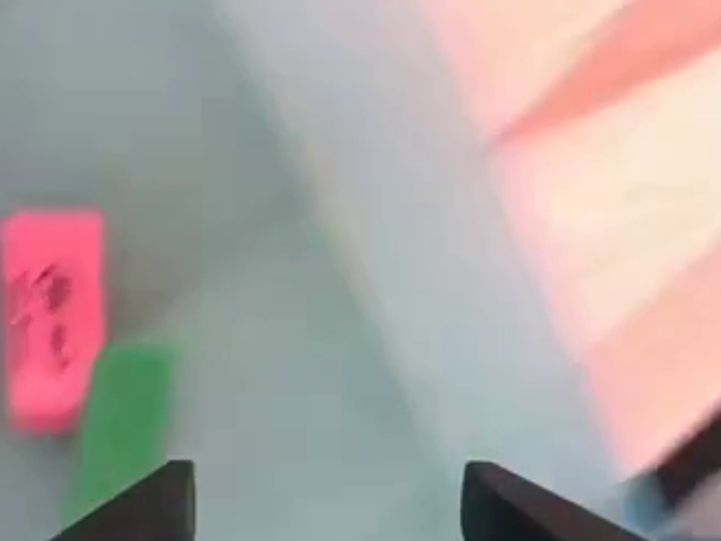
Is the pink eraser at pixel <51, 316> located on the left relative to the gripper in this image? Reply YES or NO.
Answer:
YES
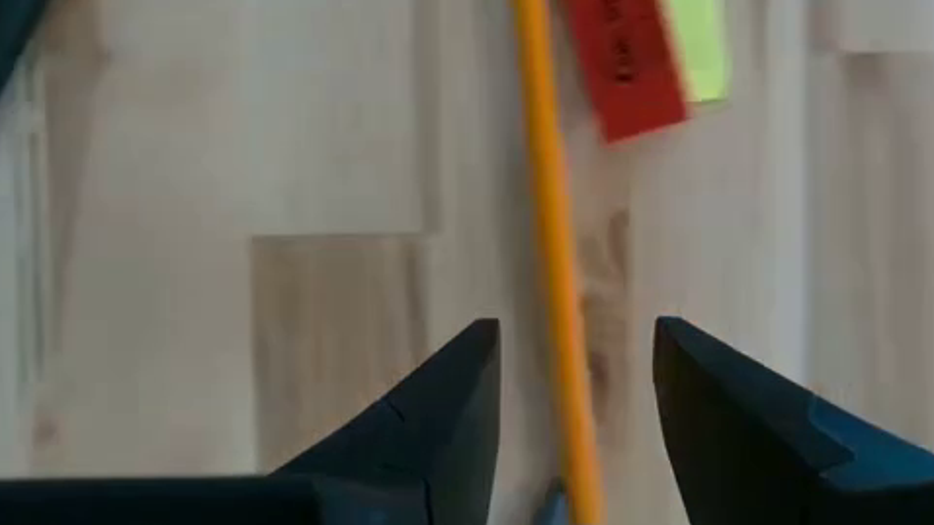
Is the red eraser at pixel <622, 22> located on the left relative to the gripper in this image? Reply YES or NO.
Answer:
NO
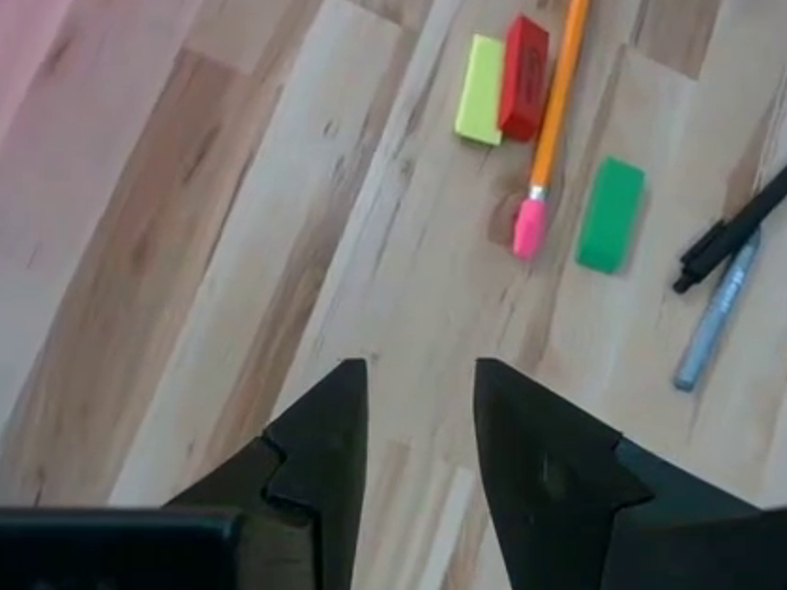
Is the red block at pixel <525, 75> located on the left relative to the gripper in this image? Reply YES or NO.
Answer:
NO
